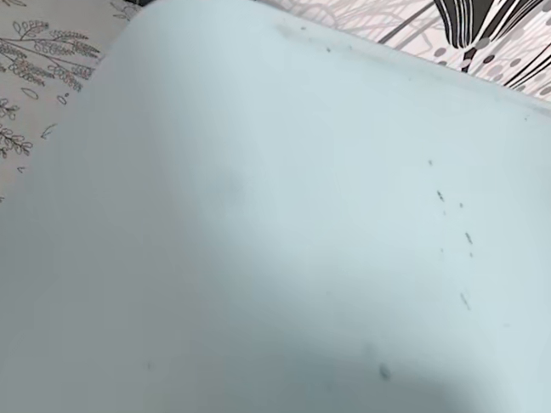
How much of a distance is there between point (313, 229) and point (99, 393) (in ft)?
0.161

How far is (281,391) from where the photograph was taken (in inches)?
3.25

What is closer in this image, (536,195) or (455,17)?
(536,195)

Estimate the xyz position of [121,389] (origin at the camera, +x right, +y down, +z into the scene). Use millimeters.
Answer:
(-26, 29, 103)

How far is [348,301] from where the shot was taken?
9.5 cm

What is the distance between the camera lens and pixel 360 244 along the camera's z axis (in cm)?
10.2

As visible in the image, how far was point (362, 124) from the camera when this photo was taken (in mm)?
118

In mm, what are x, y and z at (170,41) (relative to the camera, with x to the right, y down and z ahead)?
(-18, -27, 103)

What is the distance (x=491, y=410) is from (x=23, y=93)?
236 mm

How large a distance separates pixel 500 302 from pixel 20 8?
256 mm

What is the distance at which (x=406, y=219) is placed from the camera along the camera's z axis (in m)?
0.113

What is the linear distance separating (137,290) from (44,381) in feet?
0.152

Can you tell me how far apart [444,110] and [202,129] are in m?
0.072

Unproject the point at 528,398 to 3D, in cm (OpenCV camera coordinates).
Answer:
(5.2, 3.6, 11.2)

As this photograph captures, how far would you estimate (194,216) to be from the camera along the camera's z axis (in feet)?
0.299

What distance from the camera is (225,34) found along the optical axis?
10.5 cm

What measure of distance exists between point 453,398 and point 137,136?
0.231 ft

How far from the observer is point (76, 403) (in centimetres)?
11.9

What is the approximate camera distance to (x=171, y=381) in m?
0.091
